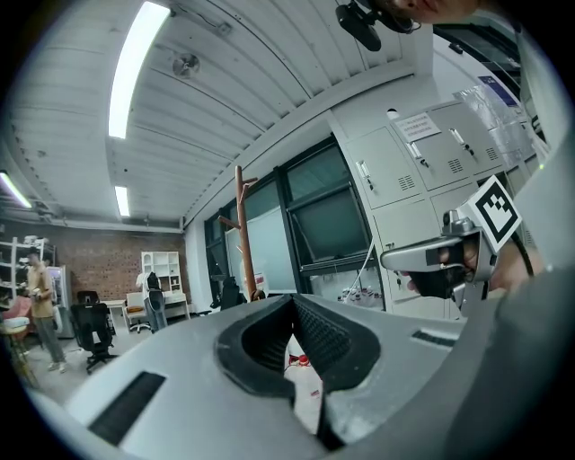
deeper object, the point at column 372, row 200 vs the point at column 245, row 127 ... the point at column 245, row 127
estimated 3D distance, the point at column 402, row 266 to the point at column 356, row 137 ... 84 centimetres
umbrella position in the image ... umbrella not visible
